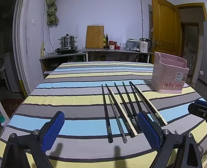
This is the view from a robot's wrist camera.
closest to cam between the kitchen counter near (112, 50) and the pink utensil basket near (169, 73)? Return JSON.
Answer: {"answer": "pink utensil basket"}
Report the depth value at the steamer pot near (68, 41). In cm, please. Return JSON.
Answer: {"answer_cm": 130.9}
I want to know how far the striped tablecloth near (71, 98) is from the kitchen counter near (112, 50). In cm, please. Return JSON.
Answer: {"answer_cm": 130.6}
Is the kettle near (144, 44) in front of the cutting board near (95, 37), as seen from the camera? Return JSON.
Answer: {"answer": true}
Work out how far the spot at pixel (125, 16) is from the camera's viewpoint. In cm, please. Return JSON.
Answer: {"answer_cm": 147.7}
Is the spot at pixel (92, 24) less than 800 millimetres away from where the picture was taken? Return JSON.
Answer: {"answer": false}
